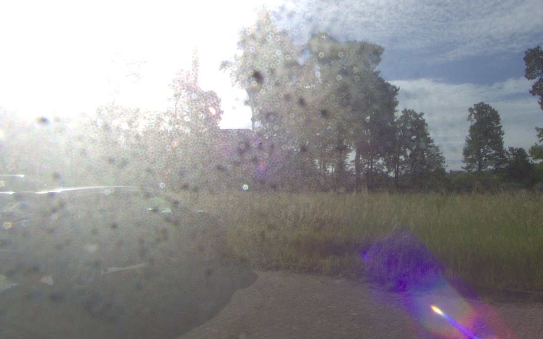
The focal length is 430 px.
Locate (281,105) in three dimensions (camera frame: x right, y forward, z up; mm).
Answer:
(1222, 47985, 6858)

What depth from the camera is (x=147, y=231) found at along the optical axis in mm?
7536

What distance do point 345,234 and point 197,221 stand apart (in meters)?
3.19

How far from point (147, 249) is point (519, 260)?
6.15 m

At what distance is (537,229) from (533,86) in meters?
40.3

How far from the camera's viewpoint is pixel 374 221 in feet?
29.4

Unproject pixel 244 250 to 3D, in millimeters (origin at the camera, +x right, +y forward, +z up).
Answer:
(-562, 9160, -1679)

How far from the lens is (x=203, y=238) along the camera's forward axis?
860cm

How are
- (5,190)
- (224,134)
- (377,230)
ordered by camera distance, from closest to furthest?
1. (377,230)
2. (5,190)
3. (224,134)

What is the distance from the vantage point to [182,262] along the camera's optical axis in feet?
30.2

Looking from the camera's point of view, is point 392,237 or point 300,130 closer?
point 392,237

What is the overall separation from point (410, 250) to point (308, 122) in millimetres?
61225

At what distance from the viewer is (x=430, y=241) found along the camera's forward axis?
7568 mm

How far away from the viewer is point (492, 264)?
6486 millimetres

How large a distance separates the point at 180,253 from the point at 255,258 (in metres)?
1.51

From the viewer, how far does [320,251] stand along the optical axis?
8.54 m

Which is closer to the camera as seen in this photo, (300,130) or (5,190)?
(5,190)

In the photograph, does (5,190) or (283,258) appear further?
(5,190)

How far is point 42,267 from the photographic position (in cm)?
621

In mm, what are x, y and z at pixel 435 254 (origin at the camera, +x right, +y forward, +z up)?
(2762, 6951, -1382)

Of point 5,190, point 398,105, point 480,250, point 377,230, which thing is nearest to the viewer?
point 480,250

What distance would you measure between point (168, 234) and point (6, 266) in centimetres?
247

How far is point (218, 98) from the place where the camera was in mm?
73565
